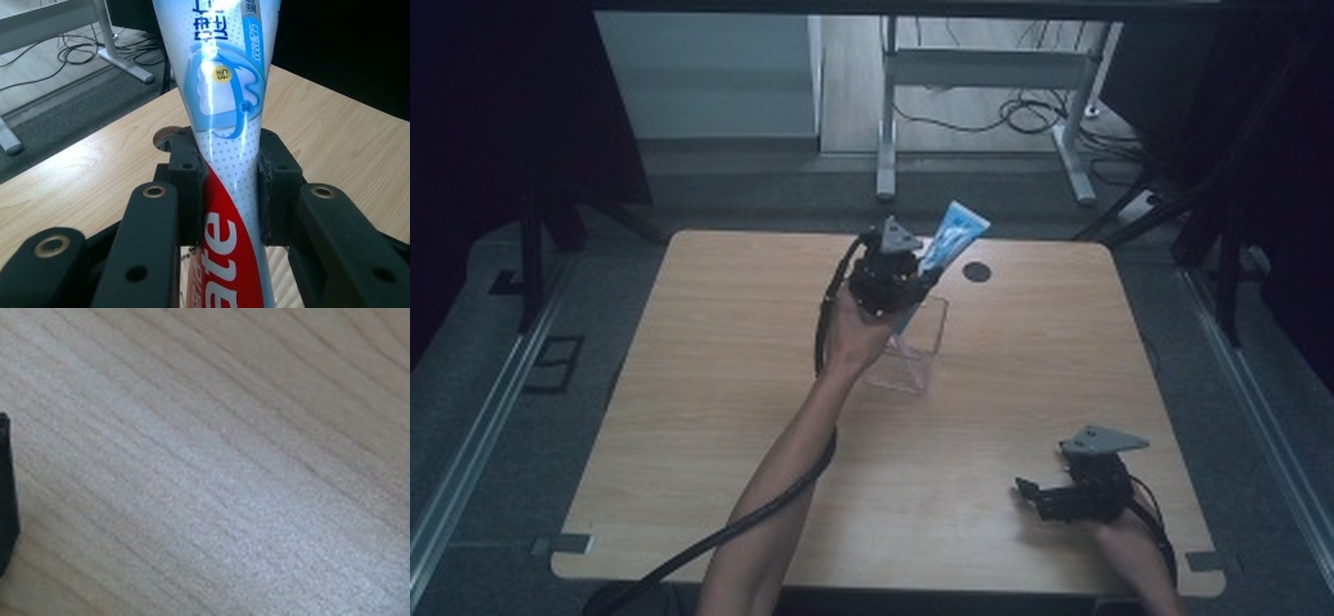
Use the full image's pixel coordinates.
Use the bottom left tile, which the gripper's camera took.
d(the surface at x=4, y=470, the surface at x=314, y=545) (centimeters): 5.4
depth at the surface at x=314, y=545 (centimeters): 10.1
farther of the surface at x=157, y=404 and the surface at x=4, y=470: surface at x=157, y=404
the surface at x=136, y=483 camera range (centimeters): 10.6
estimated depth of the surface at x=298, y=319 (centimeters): 12.0
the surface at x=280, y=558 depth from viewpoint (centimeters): 10.0
